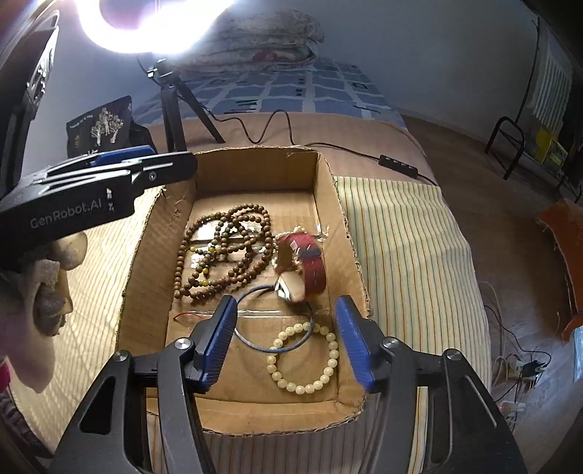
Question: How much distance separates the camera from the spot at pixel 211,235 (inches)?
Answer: 9 inches.

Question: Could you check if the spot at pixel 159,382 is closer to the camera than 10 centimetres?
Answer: Yes.

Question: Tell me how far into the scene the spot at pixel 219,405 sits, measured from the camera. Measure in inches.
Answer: 5 inches.

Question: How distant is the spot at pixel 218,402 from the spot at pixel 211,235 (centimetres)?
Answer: 17 centimetres.

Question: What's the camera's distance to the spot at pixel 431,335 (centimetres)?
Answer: 17 centimetres.

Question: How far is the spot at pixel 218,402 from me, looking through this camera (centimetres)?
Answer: 14 centimetres.

